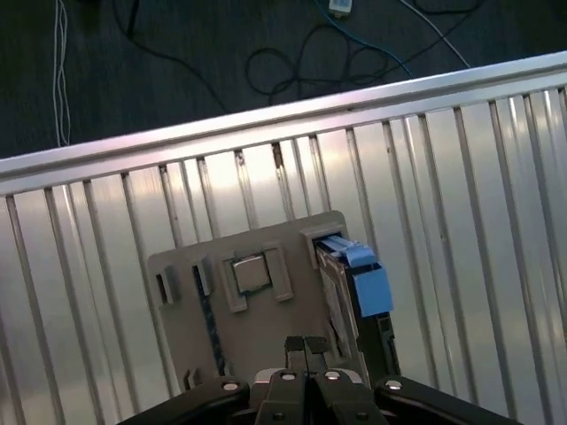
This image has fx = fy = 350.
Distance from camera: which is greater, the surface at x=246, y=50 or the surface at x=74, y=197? the surface at x=246, y=50
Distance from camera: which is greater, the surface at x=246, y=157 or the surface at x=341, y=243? the surface at x=246, y=157
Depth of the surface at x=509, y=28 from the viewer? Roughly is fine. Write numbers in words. one hundred twenty-three centimetres
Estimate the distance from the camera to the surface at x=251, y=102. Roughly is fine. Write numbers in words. one hundred nineteen centimetres
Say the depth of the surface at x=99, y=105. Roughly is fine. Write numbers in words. one hundred eighteen centimetres
